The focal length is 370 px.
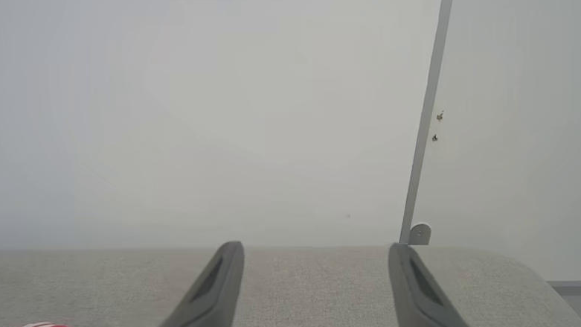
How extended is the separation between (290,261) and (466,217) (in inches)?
16.56

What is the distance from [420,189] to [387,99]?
0.21 metres

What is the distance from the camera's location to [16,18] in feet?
1.63

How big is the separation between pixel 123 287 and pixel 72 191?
0.28m

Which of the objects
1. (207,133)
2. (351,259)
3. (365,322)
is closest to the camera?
(365,322)

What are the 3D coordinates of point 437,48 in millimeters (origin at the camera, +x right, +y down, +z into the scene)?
(209, -162, 523)

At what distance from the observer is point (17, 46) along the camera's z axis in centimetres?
51.1

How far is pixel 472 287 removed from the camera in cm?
40.8

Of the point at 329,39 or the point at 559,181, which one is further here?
the point at 559,181

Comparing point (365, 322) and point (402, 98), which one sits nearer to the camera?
point (365, 322)

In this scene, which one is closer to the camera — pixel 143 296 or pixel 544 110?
pixel 143 296

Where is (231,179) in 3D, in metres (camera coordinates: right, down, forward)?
(-0.093, 0.027, 0.602)

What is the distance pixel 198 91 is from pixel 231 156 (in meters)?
0.11

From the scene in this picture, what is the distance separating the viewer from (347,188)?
611mm

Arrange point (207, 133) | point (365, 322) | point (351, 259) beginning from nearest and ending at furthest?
point (365, 322) < point (351, 259) < point (207, 133)

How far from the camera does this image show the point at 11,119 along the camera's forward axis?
1.826 feet

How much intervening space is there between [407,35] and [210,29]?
0.26 m

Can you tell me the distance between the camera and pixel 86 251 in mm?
498

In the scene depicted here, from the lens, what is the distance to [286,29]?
50.5 cm

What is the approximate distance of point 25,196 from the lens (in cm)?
61.3

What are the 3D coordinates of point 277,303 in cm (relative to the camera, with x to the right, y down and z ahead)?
(-1.3, 14.4, 37.4)

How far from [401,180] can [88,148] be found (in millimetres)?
491

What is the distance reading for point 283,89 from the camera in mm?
539
